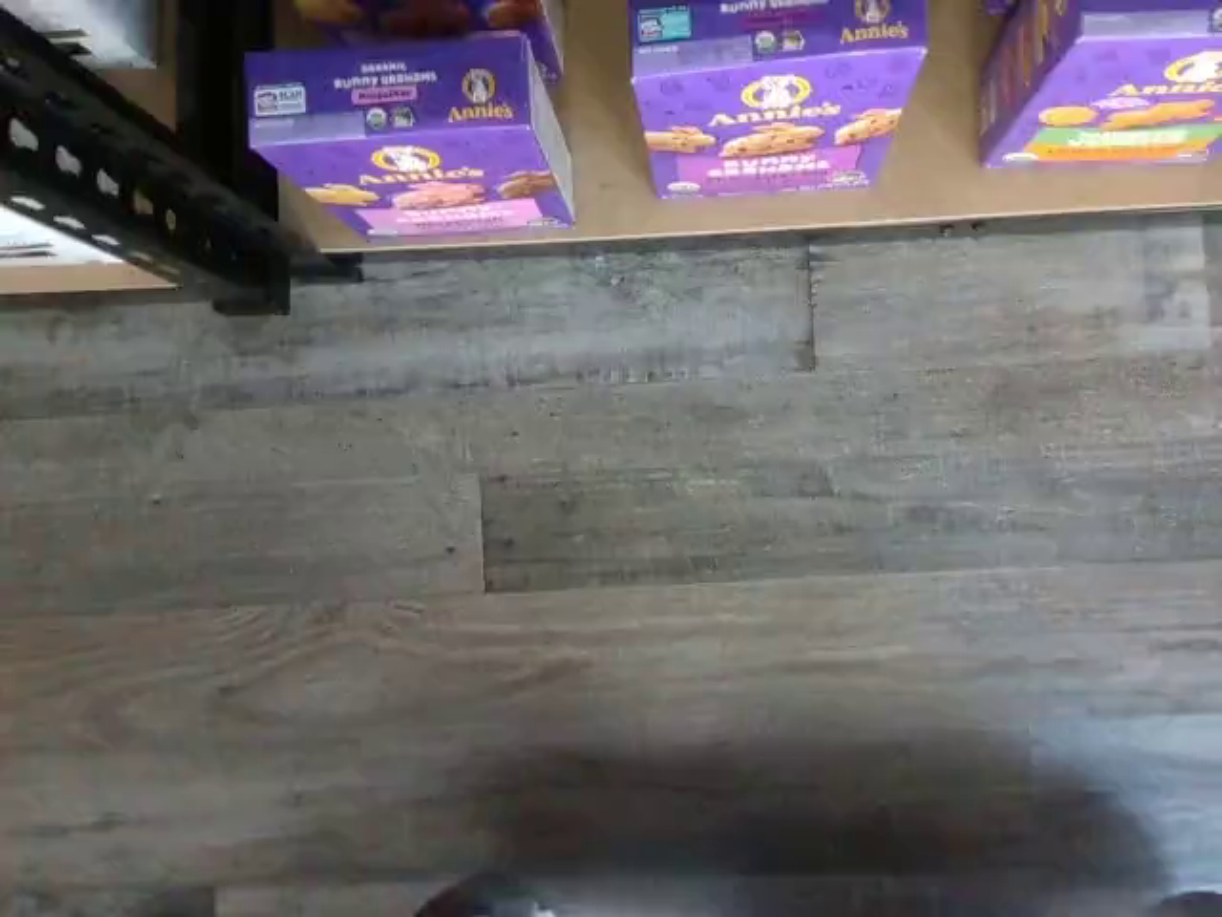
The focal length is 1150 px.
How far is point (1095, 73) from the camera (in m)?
0.569
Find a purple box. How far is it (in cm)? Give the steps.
Position in the image: (766, 96)
Edges: (638, 99), (905, 99)
Apparent size = 905 − 638 = 267 px
Real size ≈ 13.7 cm
Distance from the camera = focal length × real size ÷ apparent size = 1150 × 13.7 ÷ 267 = 59.0 cm
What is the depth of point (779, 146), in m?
0.644
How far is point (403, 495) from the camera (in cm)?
82.0
